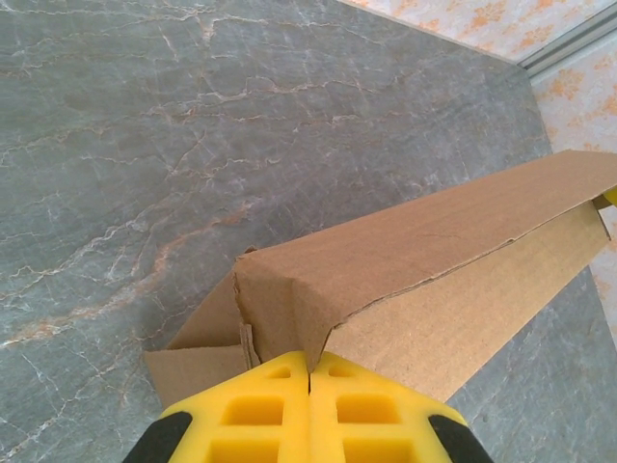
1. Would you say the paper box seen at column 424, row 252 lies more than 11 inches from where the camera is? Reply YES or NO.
NO
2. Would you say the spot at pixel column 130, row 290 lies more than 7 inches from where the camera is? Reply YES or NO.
YES
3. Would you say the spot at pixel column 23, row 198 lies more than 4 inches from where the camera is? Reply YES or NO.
YES
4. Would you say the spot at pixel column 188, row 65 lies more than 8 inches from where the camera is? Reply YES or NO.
YES
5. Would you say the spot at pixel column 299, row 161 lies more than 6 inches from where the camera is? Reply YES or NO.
YES
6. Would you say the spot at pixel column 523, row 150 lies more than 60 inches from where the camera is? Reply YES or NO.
NO
